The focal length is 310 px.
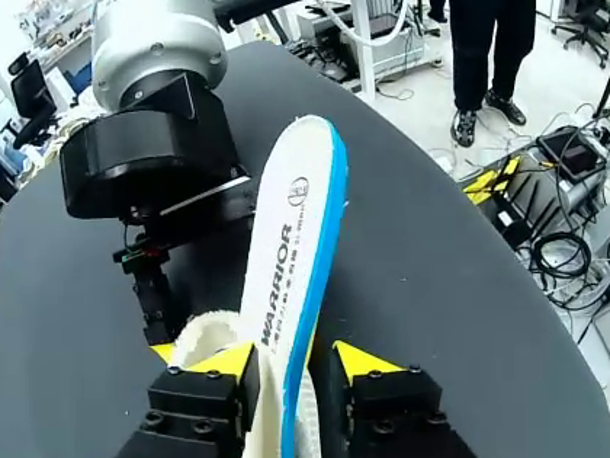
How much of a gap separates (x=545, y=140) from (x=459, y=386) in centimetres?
94.1

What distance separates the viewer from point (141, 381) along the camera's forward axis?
0.186m

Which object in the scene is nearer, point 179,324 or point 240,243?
point 179,324

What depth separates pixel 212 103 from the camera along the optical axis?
0.540ft

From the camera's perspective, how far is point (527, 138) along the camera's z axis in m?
1.198

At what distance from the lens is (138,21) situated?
0.131 meters

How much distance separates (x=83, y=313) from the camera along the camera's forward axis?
0.757 feet

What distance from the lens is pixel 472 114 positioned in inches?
47.42

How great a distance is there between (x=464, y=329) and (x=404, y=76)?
1790 mm

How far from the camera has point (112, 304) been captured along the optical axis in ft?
0.750

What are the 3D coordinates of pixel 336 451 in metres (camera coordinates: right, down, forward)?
(0.019, 0.127, 0.142)

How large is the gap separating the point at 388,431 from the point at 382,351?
10.8cm

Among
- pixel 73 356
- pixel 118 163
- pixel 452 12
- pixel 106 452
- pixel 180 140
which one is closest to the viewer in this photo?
pixel 118 163

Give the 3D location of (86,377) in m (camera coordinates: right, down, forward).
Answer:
(-0.189, 0.129, 0.194)

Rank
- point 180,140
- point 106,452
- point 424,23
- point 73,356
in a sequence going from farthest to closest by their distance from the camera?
point 424,23 > point 73,356 > point 106,452 > point 180,140

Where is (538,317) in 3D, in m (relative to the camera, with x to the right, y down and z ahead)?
(0.156, 0.058, 0.155)

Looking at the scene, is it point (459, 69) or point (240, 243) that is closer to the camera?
point (240, 243)

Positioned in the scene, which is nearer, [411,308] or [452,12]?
[411,308]

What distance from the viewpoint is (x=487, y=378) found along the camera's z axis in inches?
5.73

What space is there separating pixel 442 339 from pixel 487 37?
1.250m

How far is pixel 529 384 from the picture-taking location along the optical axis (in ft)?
0.442

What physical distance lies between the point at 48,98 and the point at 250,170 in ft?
10.677

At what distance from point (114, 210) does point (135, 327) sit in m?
0.133
